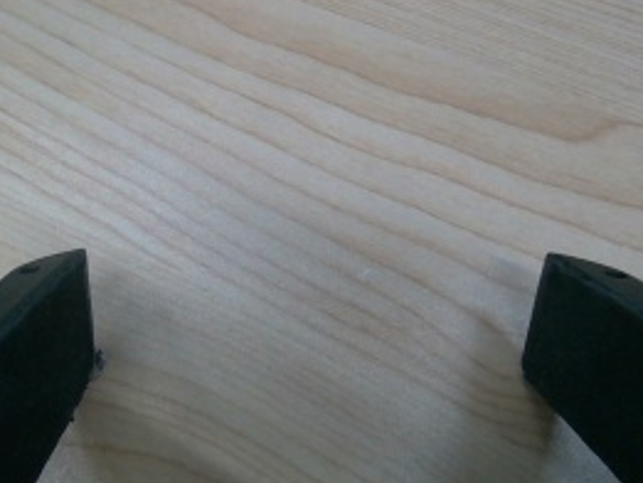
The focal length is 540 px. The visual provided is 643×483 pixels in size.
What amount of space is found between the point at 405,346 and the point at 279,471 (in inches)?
1.31

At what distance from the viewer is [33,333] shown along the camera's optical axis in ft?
0.217

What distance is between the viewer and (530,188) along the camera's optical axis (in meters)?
0.126

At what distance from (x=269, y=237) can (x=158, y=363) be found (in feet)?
0.113

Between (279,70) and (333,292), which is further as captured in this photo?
(279,70)

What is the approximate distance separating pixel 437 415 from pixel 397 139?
0.208 ft

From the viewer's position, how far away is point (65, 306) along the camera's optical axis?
76mm

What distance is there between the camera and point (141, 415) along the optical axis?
9.3cm

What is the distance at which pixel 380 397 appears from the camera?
0.326 feet

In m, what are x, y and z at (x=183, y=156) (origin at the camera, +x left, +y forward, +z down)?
(0.032, 0.122, -0.020)

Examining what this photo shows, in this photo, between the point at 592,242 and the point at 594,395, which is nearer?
the point at 594,395

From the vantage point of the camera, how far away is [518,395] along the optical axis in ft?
0.336

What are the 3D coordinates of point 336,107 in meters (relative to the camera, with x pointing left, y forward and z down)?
(-0.003, 0.133, -0.033)

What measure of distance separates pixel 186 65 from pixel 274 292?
0.067 meters

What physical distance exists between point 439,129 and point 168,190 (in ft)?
0.214

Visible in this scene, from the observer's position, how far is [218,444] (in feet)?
0.302

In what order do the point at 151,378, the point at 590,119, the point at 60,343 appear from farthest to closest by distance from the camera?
the point at 590,119
the point at 151,378
the point at 60,343

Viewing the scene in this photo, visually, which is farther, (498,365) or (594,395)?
(498,365)

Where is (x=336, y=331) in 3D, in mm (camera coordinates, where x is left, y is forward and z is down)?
(-3, 105, 18)

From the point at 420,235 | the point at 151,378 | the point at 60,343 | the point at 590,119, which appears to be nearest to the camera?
the point at 60,343

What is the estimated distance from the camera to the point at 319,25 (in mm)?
146

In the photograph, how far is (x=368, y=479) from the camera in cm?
9.2

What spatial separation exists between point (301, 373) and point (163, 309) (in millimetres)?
30
